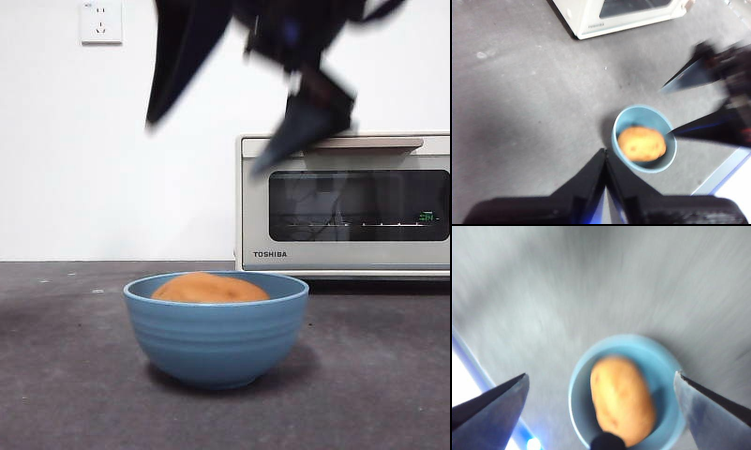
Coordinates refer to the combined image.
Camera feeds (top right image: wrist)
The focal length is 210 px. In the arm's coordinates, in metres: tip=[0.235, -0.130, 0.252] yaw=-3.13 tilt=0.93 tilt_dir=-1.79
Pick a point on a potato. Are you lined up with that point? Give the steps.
Potato: pixel (642, 143)
Spot straight below the gripper: (559, 210)
Offset right in the picture: about 0.122 m
Offset up in the picture: about 0.100 m
Picture right, in the arm's axes = (cos(yaw), sin(yaw)) = (cos(-3.13), sin(-3.13)) = (-1.000, -0.012)
Picture up, in the arm's axes = (-sin(yaw), cos(yaw)) = (0.012, -1.000)
Move = offset right * picture right + offset up * picture up = 0.122 * (-1.000, -0.012) + 0.100 * (0.012, -1.000) = (-0.121, -0.101) m
Target = tip + move = (0.235, -0.130) + (-0.121, -0.101) = (0.114, -0.231) m
Distance to move = sqrt((-0.121)^2 + (-0.101)^2) = 0.158 m
Lined up (within 0.02 m)? 0.158 >= 0.02, so no
